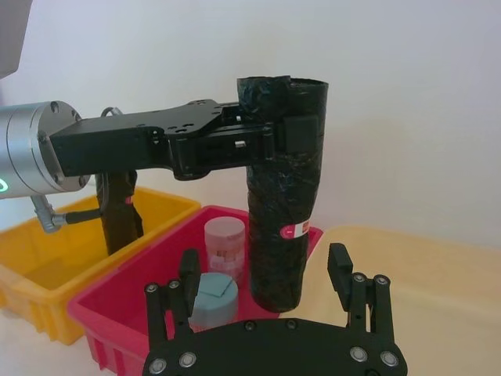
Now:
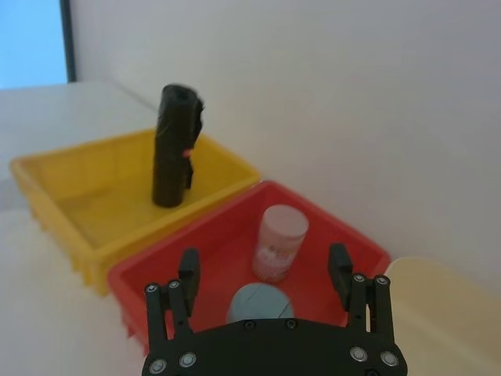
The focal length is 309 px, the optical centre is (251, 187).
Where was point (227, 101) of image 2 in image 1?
hidden
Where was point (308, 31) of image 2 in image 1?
[207, 81]
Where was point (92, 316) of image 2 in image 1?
[63, 363]
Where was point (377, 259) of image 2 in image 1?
[313, 237]
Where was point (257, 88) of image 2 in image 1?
hidden
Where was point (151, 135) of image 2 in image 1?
[94, 198]
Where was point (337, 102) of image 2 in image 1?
hidden
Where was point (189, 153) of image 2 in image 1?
[131, 199]
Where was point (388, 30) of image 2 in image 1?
[262, 63]
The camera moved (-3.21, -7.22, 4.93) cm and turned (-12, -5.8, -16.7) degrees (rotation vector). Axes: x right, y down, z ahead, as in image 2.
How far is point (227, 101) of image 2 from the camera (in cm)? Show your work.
In image 1: hidden, so can't triangulate
Estimated depth ≈ 54.0 cm
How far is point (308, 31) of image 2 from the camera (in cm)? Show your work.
In image 1: (207, 81)
Lens distortion: small
Without the rotation = (207, 81) rotated by (12, 5.8, 16.7) degrees = (281, -1)
Parallax in y = -1 − 31 = -32 px
Pixels from centre = -1 − 187 = -188 px
Depth = (focal length × move down − pixels from centre × move ahead) / parallax = (309 × (-7.22) − (-188) × 4.93) / (-32) = (-2230.98 − (-926.84)) / (-32) = -1304.14 / (-32) = 40.8 cm
